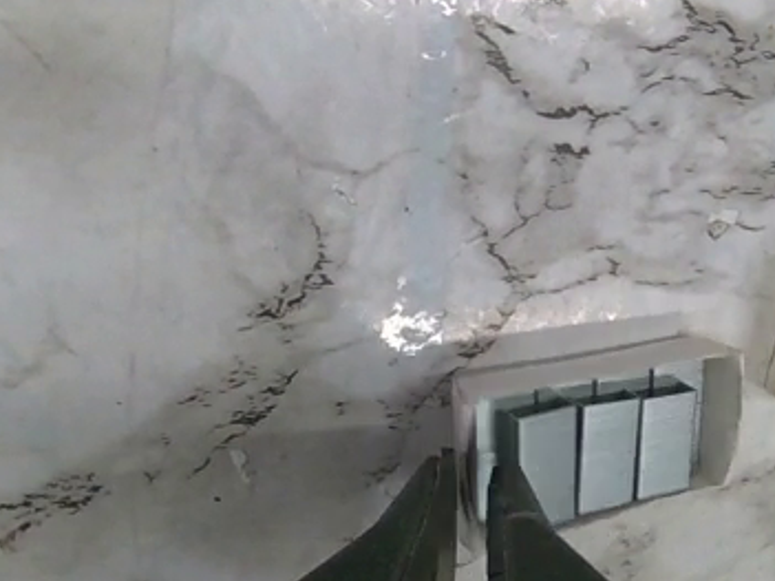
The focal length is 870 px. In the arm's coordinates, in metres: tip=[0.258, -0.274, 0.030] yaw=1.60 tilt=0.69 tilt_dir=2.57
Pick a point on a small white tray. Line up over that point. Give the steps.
Small white tray: pixel (716, 398)
Where the gripper would land: (440, 446)
Gap right in the image ≈ 0.053 m
Gap up in the image ≈ 0.005 m
Image right, in the arm's axes = (cos(yaw), sin(yaw)) = (cos(1.60), sin(1.60)) = (-0.029, 1.000)
Image up, in the arm's axes = (-sin(yaw), cos(yaw)) = (-1.000, -0.029)
Move = gap right × image right + gap up × image up = 0.053 × (-0.029, 1.000) + 0.005 × (-1.000, -0.029) = (-0.007, 0.053) m
Goal = tip + move = (0.258, -0.274) + (-0.007, 0.053) = (0.251, -0.221) m
Length of the move = √((-0.007)² + 0.053²) = 0.053 m
Lined up before the move (within 0.02 m)? 0.053 ≥ 0.02, so no
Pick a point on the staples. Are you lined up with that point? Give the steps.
Staples: pixel (606, 445)
Where the gripper would land: (440, 446)
Gap right in the image ≈ 0.027 m
Gap up in the image ≈ 0.001 m
Image right, in the arm's axes = (cos(yaw), sin(yaw)) = (cos(1.60), sin(1.60)) = (-0.029, 1.000)
Image up, in the arm's axes = (-sin(yaw), cos(yaw)) = (-1.000, -0.029)
Move = gap right × image right + gap up × image up = 0.027 × (-0.029, 1.000) + 0.001 × (-1.000, -0.029) = (-0.002, 0.027) m
Goal = tip + move = (0.258, -0.274) + (-0.002, 0.027) = (0.256, -0.247) m
Length of the move = √((-0.002)² + 0.027²) = 0.027 m
Lined up (within 0.02 m)? 0.027 ≥ 0.02, so no
